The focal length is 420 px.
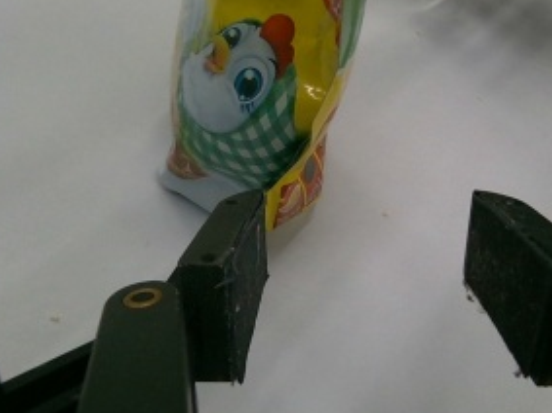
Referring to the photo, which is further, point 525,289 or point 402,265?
point 402,265

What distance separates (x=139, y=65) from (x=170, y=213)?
87 millimetres

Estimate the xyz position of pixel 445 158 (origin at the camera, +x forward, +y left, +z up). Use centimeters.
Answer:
(23.0, -9.6, 2.7)

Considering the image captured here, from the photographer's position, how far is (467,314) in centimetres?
18.8

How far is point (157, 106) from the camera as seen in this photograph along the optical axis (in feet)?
0.704

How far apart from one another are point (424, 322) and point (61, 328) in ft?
0.475

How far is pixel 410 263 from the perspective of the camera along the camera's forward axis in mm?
196

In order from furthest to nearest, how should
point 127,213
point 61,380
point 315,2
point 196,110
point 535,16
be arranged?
point 535,16
point 127,213
point 196,110
point 315,2
point 61,380

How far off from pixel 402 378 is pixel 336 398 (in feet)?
0.099

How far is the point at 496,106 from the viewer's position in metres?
0.258

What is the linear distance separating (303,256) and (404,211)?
6.0 cm

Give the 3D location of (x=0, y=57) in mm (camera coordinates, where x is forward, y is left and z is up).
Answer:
(214, 127, 69)

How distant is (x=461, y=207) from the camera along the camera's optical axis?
0.710 feet

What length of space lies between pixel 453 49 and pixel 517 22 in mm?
78

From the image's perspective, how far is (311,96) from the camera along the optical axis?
11.0 centimetres

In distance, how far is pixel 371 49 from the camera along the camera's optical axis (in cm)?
26.2

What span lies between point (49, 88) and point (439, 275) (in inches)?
8.00

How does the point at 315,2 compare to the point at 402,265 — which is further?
the point at 402,265

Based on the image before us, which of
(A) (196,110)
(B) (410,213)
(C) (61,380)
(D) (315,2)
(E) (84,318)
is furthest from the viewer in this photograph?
(B) (410,213)

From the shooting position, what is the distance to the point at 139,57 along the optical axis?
0.228 m

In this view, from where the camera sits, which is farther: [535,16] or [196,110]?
[535,16]

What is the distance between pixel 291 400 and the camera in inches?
6.28

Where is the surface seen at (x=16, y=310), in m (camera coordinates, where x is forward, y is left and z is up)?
(0.161, 0.092, -0.037)
